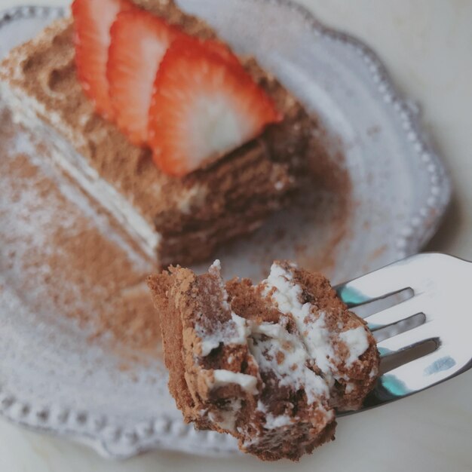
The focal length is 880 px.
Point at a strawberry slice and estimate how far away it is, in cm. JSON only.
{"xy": [203, 108], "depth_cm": 19.8}
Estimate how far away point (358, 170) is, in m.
0.223
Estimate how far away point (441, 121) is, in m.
0.234
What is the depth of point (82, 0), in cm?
21.1
